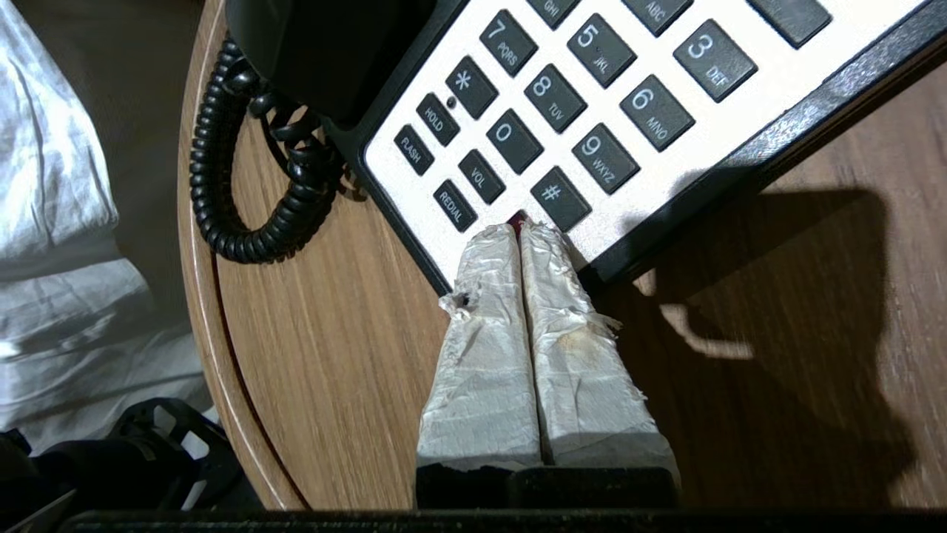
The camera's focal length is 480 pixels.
If pixels are streamed from the bottom row upward, does the hash key @ (553, 191) arrive before the keypad? Answer: yes
If y coordinates were measured upward from the bottom edge of the photo, which of the hash key @ (553, 191) or the keypad would have the larger y? Answer: the keypad
